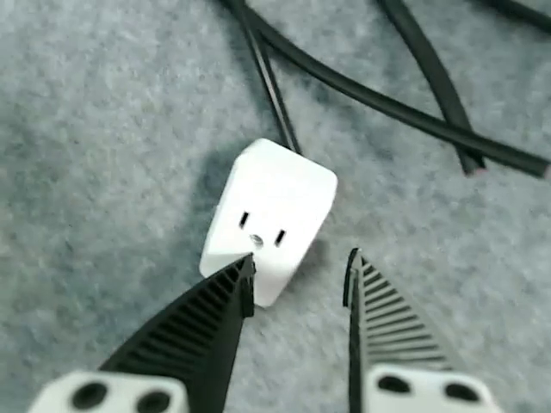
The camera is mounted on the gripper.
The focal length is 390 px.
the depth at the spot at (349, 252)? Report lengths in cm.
14.3 cm
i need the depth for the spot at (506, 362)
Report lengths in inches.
5.7 in
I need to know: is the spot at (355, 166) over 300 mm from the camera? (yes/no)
no
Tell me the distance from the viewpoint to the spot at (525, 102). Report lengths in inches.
4.7 in
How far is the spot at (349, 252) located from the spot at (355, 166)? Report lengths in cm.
3.2 cm
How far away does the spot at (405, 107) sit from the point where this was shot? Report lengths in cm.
11.9 cm
